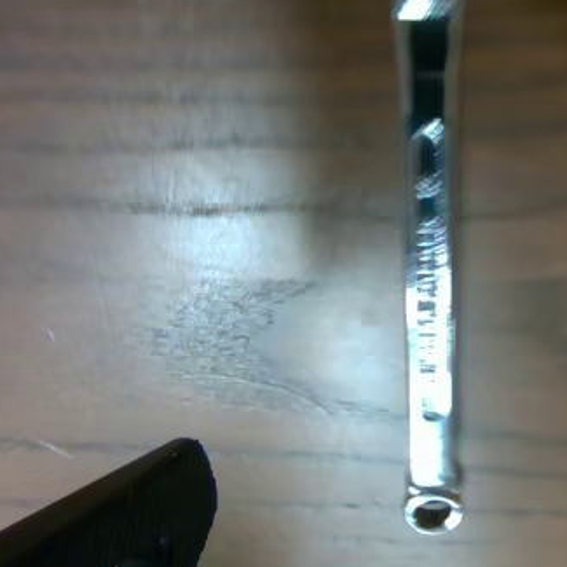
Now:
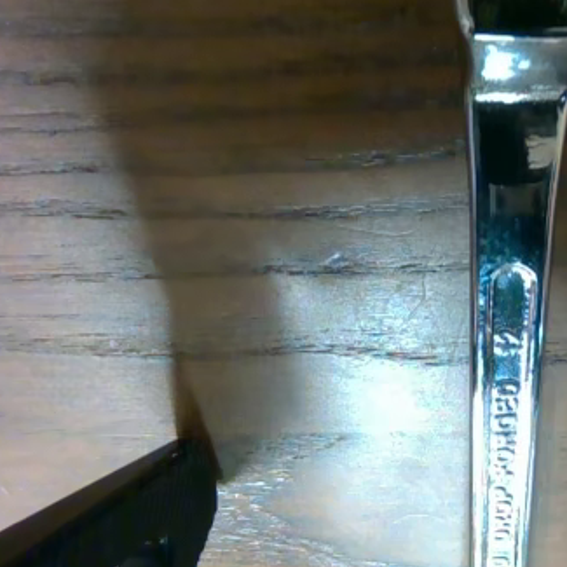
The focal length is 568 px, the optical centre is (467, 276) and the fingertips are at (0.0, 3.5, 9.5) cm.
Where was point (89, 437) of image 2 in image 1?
[125, 284]
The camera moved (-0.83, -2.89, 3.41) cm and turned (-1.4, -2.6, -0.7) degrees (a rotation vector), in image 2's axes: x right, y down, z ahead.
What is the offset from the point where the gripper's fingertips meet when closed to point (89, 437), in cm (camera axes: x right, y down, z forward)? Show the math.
Same point in image 1: (125, 284)
Lens distortion: small
With the camera's turn undone = (125, 284) rotated by (1.4, 2.6, 0.7) degrees = (159, 266)
Parallax in y = 266 − 437 = -171 px
Pixels from centre = 266 − 276 = -10 px
Depth = (focal length × move down − pixels from centre × move ahead) ÷ parallax = (568 × (-2.89) − (-10) × 3.41) ÷ (-171) = (-1641.52 − (-34.1)) ÷ (-171) = -1607.42 ÷ (-171) = 9.4 cm
Right of the camera = (x − centre x) × depth ÷ focal length = (89 − 467) × 9.4 ÷ 568 = -6.3 cm
Down from the camera = (y − centre y) × depth ÷ focal length = (437 − 276) × 9.4 ÷ 568 = 2.7 cm
From the fingertips = (right, down, depth) − fingertips = (-6.3, 2.7, 9.4) − (0.0, 3.5, 9.5) = (-6.3, -0.8, -0.1) cm
Between the fingers? no
